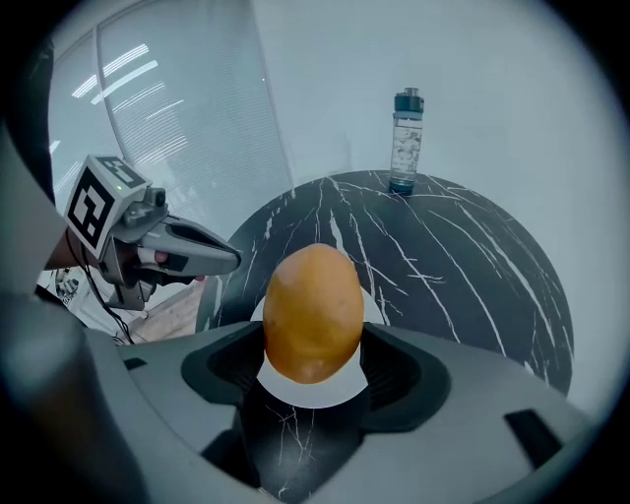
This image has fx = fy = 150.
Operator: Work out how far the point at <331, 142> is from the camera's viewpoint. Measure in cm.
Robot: 79 centimetres
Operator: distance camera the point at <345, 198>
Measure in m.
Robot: 0.37 metres
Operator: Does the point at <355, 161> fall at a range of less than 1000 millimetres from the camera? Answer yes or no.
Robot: yes
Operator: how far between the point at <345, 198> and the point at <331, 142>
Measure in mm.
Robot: 674 millimetres
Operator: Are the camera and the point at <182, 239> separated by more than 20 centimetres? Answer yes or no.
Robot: no
